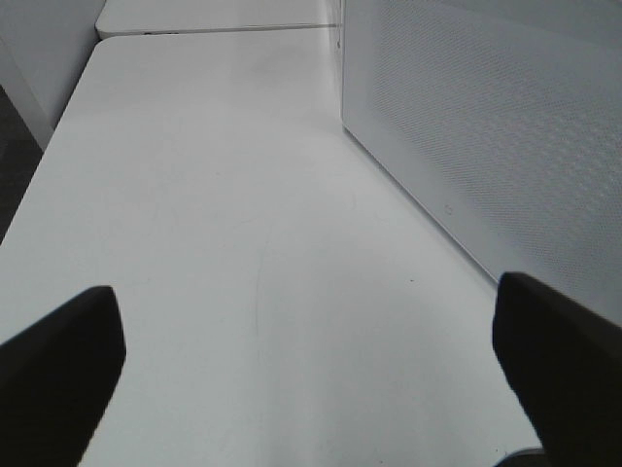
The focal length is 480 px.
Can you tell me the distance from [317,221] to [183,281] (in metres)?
0.137

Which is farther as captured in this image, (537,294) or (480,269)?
(480,269)

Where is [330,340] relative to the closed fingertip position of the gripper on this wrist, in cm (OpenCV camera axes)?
(1.8, 7.2, 26.8)

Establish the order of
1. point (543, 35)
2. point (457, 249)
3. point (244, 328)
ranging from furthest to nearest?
1. point (457, 249)
2. point (244, 328)
3. point (543, 35)

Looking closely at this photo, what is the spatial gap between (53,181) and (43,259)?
0.104 metres

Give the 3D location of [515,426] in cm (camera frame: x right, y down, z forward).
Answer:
(14.7, 15.2, 34.4)

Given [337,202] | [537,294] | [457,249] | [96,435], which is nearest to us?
[537,294]

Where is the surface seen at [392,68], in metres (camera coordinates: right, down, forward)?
(0.071, -0.123, 0.411)

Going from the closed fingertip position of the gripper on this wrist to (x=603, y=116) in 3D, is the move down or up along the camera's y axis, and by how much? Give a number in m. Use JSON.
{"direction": "up", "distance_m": 0.083}

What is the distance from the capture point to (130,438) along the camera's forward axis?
34.6 cm

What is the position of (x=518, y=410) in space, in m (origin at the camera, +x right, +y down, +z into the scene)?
(0.152, 0.144, 0.352)

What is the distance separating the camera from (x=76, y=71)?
0.648m

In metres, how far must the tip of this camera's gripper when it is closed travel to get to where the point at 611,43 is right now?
0.225

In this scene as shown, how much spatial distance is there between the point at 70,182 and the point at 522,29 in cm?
44.8

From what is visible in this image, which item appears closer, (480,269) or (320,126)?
(480,269)

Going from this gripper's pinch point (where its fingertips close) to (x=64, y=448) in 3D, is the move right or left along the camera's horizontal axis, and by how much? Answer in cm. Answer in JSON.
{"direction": "left", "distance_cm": 4.8}

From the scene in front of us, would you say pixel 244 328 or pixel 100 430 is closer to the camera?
pixel 100 430

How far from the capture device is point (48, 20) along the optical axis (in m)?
0.578

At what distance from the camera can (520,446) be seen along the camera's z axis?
13.24 inches

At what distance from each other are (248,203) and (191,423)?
8.33 inches

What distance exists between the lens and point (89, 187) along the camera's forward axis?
0.508 meters

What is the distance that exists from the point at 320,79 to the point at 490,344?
0.385 meters

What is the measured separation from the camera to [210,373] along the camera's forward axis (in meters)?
0.374

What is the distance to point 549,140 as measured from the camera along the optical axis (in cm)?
29.9

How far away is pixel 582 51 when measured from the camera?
0.256 meters

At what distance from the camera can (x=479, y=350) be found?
14.99 inches

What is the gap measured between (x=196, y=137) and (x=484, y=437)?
0.411 m
